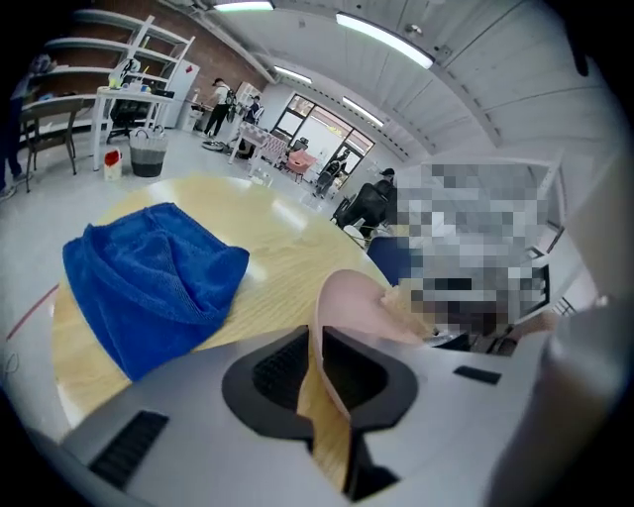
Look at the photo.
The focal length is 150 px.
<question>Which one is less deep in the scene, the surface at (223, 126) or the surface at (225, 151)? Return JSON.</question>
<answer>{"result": "surface at (225, 151)"}</answer>
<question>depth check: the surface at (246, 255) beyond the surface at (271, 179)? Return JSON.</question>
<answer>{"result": false}</answer>
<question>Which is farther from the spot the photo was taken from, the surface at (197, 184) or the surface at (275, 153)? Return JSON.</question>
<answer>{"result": "surface at (275, 153)"}</answer>
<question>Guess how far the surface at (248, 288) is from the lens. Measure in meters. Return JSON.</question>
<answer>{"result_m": 0.16}</answer>
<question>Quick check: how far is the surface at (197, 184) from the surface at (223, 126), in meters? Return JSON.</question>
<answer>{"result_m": 5.67}</answer>
